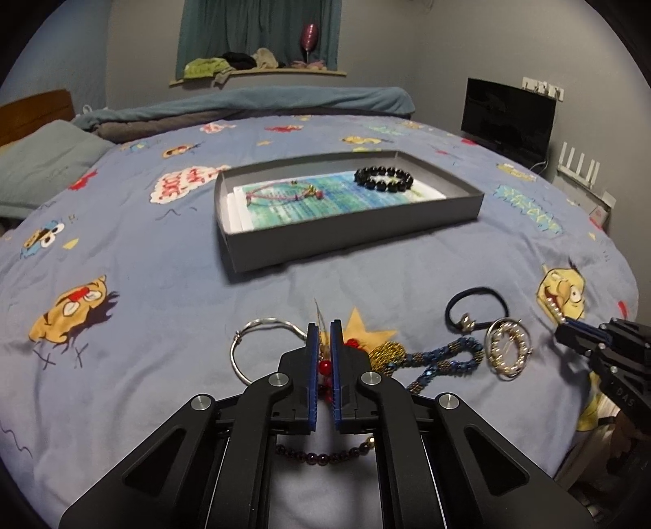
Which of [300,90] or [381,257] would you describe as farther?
[300,90]

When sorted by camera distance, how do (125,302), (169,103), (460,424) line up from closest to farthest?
(460,424) < (125,302) < (169,103)

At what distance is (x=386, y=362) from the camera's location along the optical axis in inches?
5.52

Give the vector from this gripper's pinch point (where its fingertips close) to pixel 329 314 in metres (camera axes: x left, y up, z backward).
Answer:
(-0.003, 0.005, -0.033)

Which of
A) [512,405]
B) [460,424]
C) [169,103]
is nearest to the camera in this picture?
[460,424]

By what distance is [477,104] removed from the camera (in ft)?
3.99

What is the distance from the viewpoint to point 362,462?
99 millimetres

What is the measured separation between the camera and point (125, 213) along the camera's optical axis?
27.1 centimetres

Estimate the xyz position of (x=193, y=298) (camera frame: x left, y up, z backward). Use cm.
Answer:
(10.0, -2.3, -17.0)

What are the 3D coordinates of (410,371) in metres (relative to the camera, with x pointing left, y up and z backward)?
(-0.052, -0.063, -0.138)

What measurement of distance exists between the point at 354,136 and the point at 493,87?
1.36 metres

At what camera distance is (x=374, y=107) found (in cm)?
108.7

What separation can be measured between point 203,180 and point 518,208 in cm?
53.4

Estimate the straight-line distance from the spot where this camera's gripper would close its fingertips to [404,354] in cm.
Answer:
5.4

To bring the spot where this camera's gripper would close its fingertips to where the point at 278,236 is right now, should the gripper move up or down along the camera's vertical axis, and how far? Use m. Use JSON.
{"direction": "up", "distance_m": 0.058}

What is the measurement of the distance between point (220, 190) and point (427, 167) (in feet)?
0.98

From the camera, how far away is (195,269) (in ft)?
0.65

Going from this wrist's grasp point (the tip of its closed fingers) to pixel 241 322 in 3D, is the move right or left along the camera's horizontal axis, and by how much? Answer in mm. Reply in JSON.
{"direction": "left", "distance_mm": 55}

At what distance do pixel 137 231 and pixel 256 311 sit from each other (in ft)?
0.69

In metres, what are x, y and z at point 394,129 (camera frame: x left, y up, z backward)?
(-0.255, 0.512, -0.795)

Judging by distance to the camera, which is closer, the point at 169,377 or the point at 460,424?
the point at 460,424

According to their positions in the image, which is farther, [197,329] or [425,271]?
[425,271]

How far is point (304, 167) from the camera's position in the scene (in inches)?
13.63

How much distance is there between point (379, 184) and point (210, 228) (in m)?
0.22

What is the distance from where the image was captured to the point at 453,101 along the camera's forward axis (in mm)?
1548

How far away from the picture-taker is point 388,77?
6.466 feet

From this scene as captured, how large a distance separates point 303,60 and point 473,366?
310.9 centimetres
